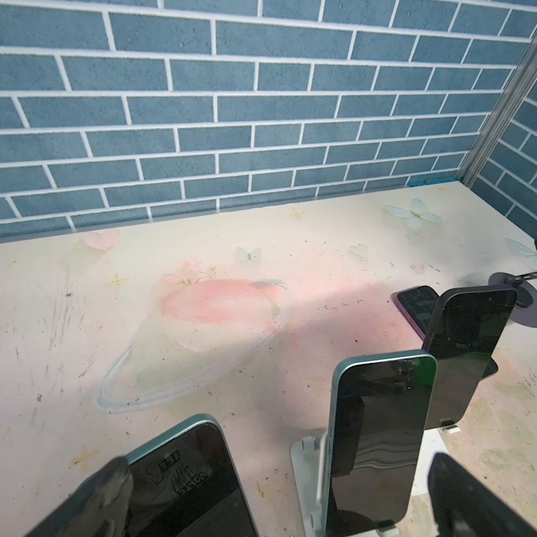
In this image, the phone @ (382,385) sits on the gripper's right.
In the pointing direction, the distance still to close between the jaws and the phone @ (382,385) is 8.5 cm.
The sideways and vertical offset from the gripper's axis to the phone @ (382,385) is 6.9 cm right and 4.7 cm down.
